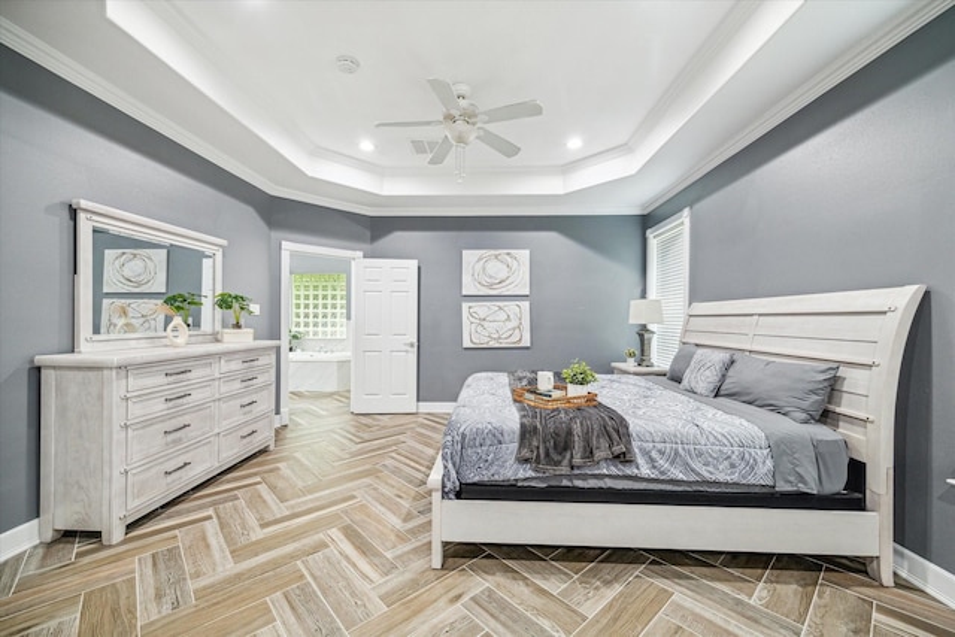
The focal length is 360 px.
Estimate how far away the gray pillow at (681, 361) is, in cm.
320.1
